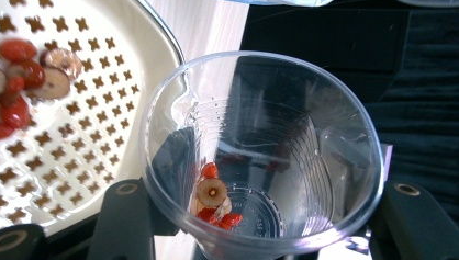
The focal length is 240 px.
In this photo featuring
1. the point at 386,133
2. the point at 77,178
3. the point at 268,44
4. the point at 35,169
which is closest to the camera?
the point at 35,169

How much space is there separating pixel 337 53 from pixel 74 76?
5.253ft

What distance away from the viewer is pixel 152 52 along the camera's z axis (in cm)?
15.7

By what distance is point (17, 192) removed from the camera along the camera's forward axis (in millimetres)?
112

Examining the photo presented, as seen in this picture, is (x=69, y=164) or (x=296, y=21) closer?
(x=69, y=164)

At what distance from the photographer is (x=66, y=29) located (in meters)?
0.12

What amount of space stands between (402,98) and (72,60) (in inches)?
84.78

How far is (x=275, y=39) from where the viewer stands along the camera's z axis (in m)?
1.65

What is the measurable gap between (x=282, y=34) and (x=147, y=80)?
1624mm

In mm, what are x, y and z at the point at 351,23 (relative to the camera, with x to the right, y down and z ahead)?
(729, -634, 1410)

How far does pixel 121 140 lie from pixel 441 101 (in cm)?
221.1

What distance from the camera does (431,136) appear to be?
1.72 metres

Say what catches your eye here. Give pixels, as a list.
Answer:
- pale round slice [213,192]
- clear plastic cup [261,157]

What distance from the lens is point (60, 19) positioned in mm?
116

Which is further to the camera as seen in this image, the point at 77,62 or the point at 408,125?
the point at 408,125

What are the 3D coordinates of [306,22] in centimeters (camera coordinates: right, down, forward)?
(49.0, -69.1, 152.3)

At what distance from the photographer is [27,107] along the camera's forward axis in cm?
10.6

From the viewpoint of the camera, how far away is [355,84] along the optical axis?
1.57 metres
